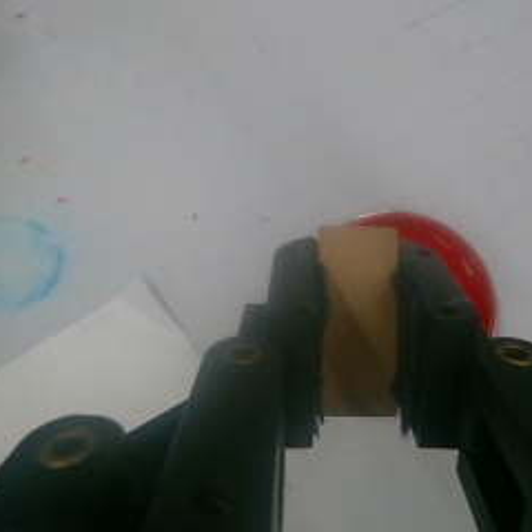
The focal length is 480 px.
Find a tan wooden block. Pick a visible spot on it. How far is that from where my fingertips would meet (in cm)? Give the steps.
Where the fingertips would meet: pixel (352, 293), depth: about 11.2 cm
Tan wooden block: pixel (357, 322), depth: about 9.3 cm
Forward = object depth - fingertip depth = 9.3 - 11.2 = -1.9 cm
Right of the fingertips: about 0.0 cm
Down from the fingertips: about 0.4 cm
Total distance = sqrt(forward^2 + right^2 + down^2) = sqrt((-1.9)^2 + 0.0^2 + 0.4^2) = 1.9 cm
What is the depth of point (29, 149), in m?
0.23
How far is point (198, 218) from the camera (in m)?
0.22
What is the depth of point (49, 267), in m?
0.21
